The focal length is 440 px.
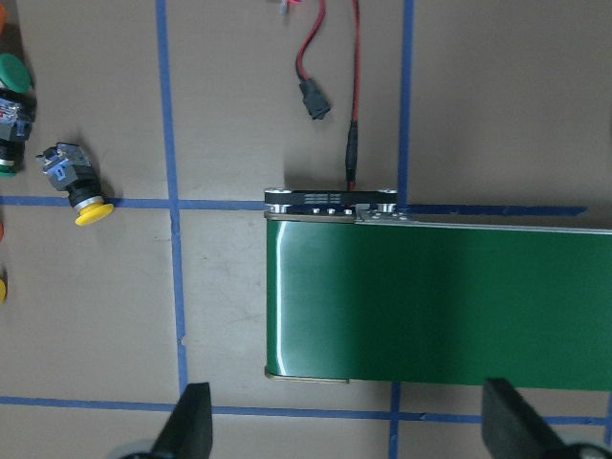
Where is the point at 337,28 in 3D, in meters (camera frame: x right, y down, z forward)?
(0.027, -0.196, 0.427)

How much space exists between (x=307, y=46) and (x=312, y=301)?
24.6 cm

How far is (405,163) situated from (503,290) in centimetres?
15.2

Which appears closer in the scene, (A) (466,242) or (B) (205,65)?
(A) (466,242)

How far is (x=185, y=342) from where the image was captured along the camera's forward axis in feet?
1.635

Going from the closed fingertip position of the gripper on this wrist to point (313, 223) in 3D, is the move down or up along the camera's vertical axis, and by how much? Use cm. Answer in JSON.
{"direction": "up", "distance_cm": 6.5}

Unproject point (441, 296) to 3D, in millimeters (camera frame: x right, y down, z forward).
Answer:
(119, 59, 400)

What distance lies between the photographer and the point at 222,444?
1.710 ft

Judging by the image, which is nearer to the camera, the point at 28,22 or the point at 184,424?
the point at 184,424

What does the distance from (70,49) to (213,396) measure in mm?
400

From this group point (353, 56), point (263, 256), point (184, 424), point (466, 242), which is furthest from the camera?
point (263, 256)

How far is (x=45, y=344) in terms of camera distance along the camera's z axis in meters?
0.507

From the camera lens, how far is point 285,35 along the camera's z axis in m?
0.431

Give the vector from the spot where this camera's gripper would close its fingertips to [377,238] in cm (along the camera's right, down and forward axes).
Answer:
(4.8, -5.1, 23.3)

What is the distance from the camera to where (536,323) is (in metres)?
0.400

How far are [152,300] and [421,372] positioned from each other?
0.293 m

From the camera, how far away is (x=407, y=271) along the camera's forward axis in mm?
397

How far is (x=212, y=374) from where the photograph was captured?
50.4cm

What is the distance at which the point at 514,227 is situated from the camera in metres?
0.394

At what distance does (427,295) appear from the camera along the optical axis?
1.312 ft

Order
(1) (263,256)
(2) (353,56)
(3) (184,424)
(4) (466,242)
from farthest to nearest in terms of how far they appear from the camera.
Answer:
(1) (263,256)
(2) (353,56)
(4) (466,242)
(3) (184,424)

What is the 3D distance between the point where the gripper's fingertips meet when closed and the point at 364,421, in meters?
0.385

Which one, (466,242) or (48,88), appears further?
(48,88)

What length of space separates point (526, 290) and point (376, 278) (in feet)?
0.440

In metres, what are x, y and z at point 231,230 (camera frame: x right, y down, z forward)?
(-0.081, 0.000, 0.471)

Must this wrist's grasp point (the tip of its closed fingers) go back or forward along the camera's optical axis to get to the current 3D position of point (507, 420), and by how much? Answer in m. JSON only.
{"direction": "back", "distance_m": 0.035}

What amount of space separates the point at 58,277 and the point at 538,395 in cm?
54.8
